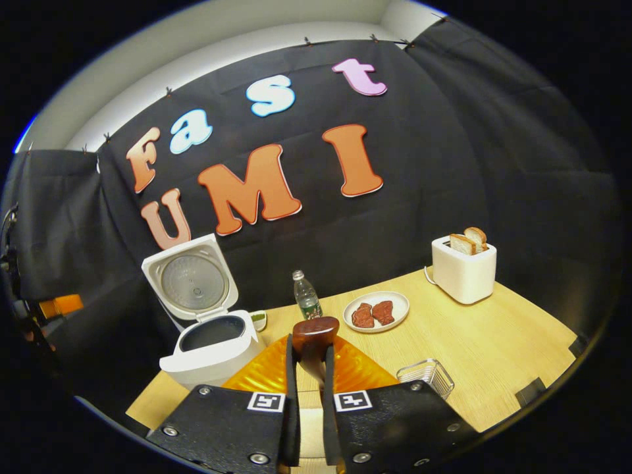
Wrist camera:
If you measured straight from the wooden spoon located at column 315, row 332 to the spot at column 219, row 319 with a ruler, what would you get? The vector from the wooden spoon located at column 315, row 332 to the spot at column 219, row 319 has a length of 20.4 inches.
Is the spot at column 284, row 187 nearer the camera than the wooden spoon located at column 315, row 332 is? Nope
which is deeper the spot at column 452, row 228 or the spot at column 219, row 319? Given the spot at column 452, row 228 and the spot at column 219, row 319, the farther one from the lens is the spot at column 452, row 228.
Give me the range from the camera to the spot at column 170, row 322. The picture puts the spot at column 170, row 322 at a depth of 36.6 inches.
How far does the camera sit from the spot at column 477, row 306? Seen from the camera, the spot at column 477, row 306 lies at a depth of 16.3 inches.
